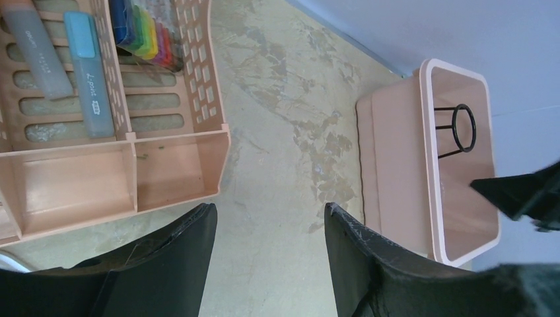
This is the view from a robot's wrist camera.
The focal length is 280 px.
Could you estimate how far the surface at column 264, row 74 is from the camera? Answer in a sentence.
The z-distance from the camera to the surface at column 264, row 74 is 39.8 centimetres.
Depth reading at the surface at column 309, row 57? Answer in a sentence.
The camera sees the surface at column 309, row 57 at a depth of 44.9 centimetres.
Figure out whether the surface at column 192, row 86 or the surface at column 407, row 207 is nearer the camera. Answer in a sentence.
Looking at the surface at column 407, row 207 and the surface at column 192, row 86, the camera sits closer to the surface at column 192, row 86.
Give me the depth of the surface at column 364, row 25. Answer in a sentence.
Relative to the camera, the surface at column 364, row 25 sits at a depth of 49.5 centimetres.
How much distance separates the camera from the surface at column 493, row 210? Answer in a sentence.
The distance from the camera to the surface at column 493, row 210 is 46.1 centimetres.
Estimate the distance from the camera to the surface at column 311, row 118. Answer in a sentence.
Along the camera's viewing axis, the surface at column 311, row 118 is 44.3 centimetres out.
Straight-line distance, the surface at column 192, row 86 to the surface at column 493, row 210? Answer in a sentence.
A straight line from the surface at column 192, row 86 to the surface at column 493, row 210 would be 49.7 centimetres long.
